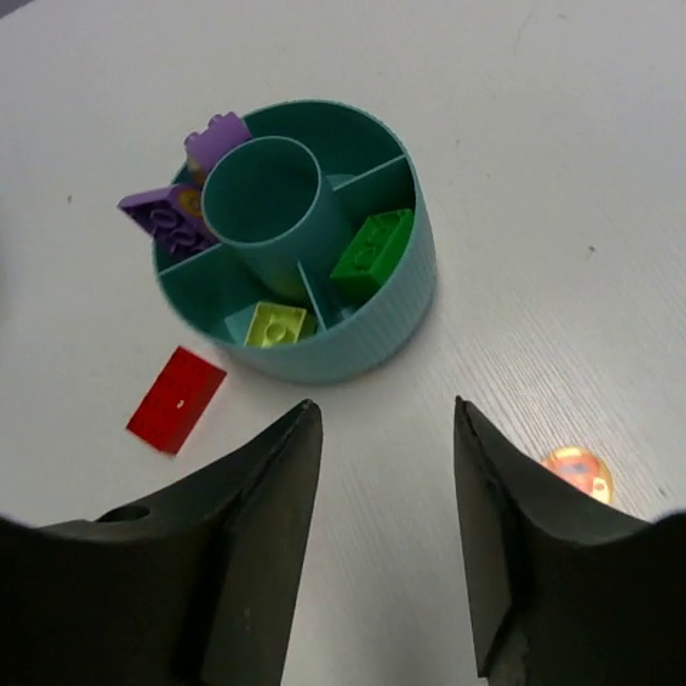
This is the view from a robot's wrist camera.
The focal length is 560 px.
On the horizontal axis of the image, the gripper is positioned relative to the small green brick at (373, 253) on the right.
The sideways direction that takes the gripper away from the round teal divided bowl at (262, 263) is right.
